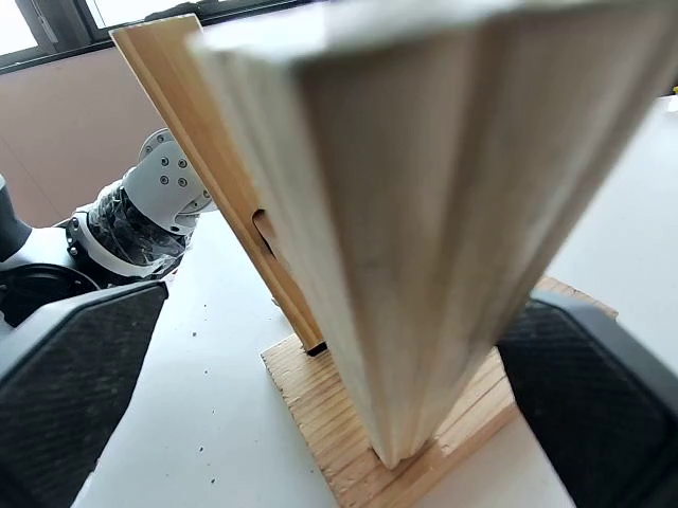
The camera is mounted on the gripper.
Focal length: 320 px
[request] How far is the spot at pixel (250, 315) from me, looking through this camera? Roughly is fine. Write numbers in words.
[reply] Thirty-two centimetres.
[request] Depth to the spot at pixel (272, 401), please. Roughly is fine. Write numbers in words.
[reply] Twenty-five centimetres.
[request] The spot at pixel (168, 74) is how far from the camera? Roughly is fine. Write numbers in words.
[reply] Fourteen centimetres.
[request] What's the camera depth reading for the spot at pixel (145, 241)? Roughly is fine. Write numbers in words.
[reply] Twenty-six centimetres.
[request] Does the spot at pixel (96, 268) fall at a range of less than 64 centimetres from the camera? Answer yes or no.
[reply] Yes.
[request] Guess how far the spot at pixel (192, 391) is from the lens. Roughly is fine. Write numbers in words.
[reply] Twenty-six centimetres.
[request] I want to know how far the spot at pixel (250, 315) is from the spot at pixel (272, 401). Roughly is fine. Write numbers in words.
[reply] Ten centimetres.
[request] Estimate the camera's range to the spot at pixel (632, 487). Roughly is fine. Write numbers in words.
[reply] Five centimetres.
